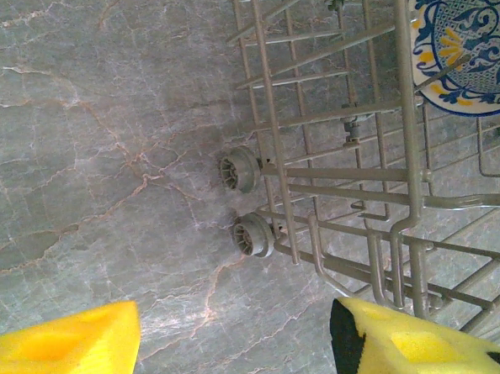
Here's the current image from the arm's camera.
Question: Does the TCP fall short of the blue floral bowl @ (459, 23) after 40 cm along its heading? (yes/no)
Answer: No

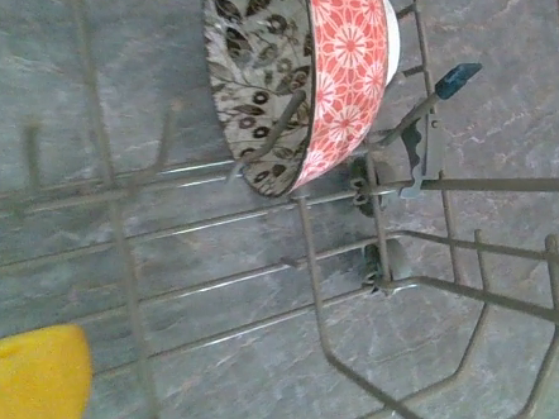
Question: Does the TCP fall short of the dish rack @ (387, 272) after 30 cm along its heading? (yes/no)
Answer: No

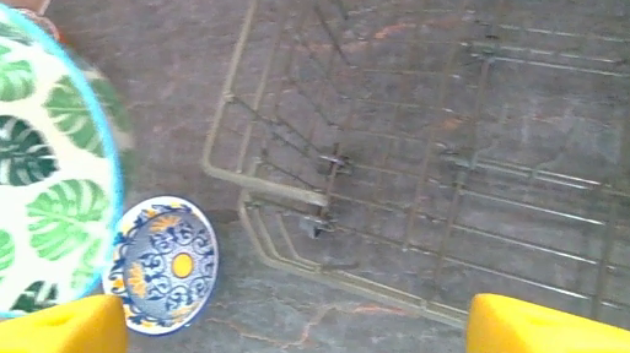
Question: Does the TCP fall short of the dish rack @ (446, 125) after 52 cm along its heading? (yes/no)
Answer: No

